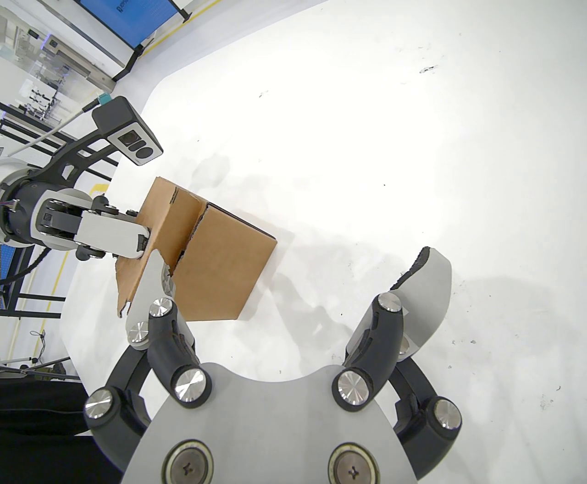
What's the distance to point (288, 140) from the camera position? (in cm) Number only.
22.2

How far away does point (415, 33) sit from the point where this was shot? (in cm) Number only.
17.6

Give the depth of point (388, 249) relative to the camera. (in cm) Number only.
14.5

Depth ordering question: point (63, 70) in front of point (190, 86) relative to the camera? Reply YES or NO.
NO.

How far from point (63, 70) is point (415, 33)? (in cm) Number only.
417.9

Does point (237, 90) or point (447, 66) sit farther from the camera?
point (237, 90)

